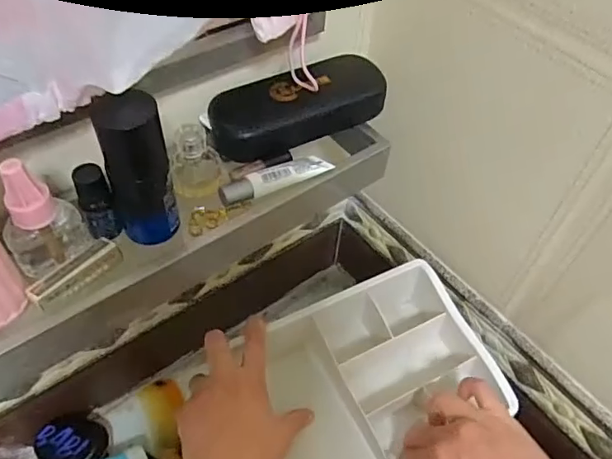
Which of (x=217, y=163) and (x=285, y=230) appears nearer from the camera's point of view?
(x=217, y=163)

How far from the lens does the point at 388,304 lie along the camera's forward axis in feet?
1.97

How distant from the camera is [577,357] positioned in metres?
0.53

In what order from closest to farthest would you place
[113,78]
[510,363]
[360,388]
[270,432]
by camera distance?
[113,78], [270,432], [360,388], [510,363]

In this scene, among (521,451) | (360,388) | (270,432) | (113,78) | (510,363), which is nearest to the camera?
(113,78)

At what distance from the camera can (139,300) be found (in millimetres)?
614

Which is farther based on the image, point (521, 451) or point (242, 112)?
point (242, 112)

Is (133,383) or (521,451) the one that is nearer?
(521,451)

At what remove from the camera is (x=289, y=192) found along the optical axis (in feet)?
1.42

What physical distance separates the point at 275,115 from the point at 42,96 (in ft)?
0.62

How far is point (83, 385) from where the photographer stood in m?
0.69

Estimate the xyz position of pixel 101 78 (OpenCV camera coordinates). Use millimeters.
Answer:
(-121, -89, 313)

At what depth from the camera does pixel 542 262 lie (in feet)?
1.64

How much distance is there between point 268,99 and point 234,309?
1.336ft

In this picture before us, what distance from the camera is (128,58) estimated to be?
0.31 metres

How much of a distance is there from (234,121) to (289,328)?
0.20m

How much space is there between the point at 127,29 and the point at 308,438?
0.37 meters

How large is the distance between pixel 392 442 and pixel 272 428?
0.427 ft

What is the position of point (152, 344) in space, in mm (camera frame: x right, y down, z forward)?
(-214, 160, 735)

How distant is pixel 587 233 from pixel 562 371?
0.18 meters

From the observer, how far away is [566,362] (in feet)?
1.78

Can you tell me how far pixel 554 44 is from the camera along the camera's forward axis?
395 millimetres

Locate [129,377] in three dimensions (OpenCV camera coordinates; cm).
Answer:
(-23.9, 20.0, 71.5)
